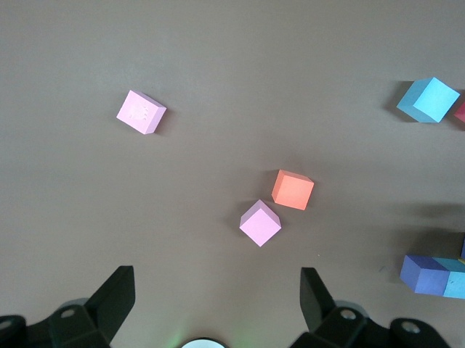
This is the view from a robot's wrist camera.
Suppose a calibration error shifted a marker from the pink block seen at [142, 112] to the orange block seen at [293, 188]. In which direction is the shift, right or left? Return JSON.
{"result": "right"}
Suppose the pink block seen at [142, 112] slid a tiny bit right within the picture. Would its on-screen distance from the orange block seen at [293, 188] grow? Return JSON.
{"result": "no"}
